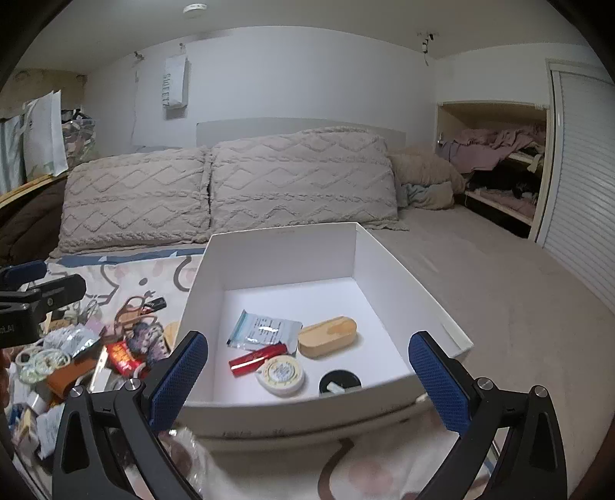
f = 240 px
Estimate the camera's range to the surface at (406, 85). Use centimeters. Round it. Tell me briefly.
That's 100 centimeters.
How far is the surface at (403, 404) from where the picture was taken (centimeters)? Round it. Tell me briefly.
Close to 18 centimeters.
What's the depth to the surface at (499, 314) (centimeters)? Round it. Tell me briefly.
I'd estimate 37 centimeters.
